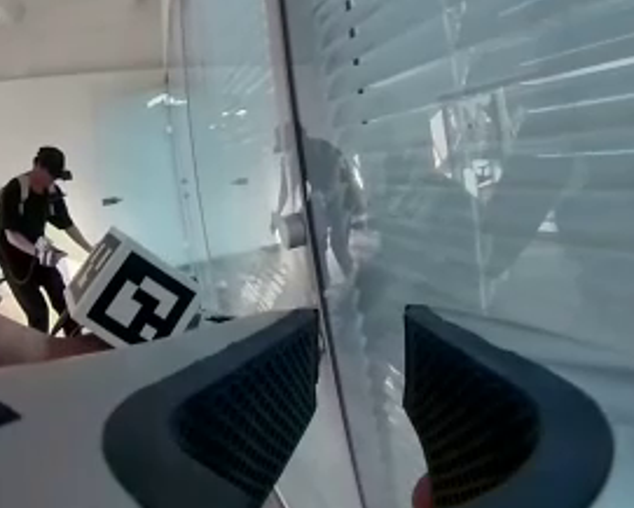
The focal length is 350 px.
Is it point (621,385) or point (94,17) that's farther from the camera?
(A) point (94,17)
(B) point (621,385)
A
Is it the case that point (440,118) is closer to the camera than point (499,57)?
(A) No
(B) Yes
A
i need the depth for point (279,76)
(A) 3.0 cm
(B) 6.4 cm
(C) 13.4 cm
(D) 28.1 cm
D
